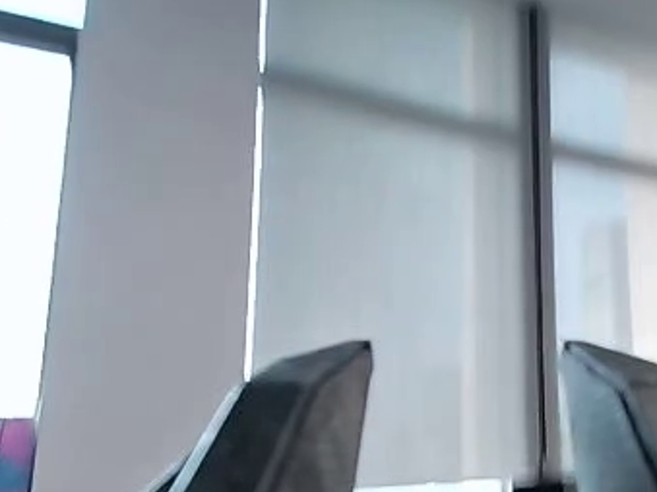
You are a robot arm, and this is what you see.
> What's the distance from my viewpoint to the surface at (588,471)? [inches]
That's 2.8 in.
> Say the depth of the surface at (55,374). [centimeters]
Its depth is about 143.5 cm.
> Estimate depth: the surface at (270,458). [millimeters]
The surface at (270,458) sits about 62 mm away.
